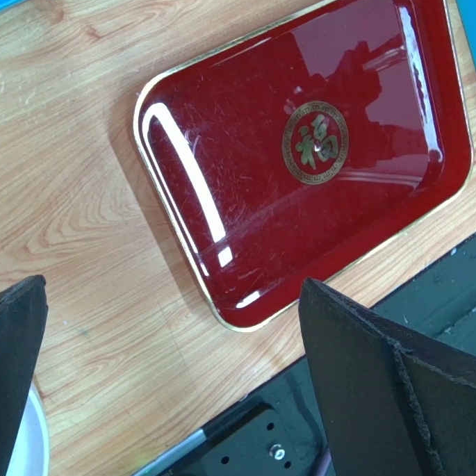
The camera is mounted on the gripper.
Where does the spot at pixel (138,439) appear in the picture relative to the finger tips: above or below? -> below
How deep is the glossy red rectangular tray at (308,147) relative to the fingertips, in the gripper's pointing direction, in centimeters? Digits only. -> 15.9
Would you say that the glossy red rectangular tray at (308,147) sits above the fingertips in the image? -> yes
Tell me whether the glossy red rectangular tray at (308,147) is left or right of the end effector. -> right
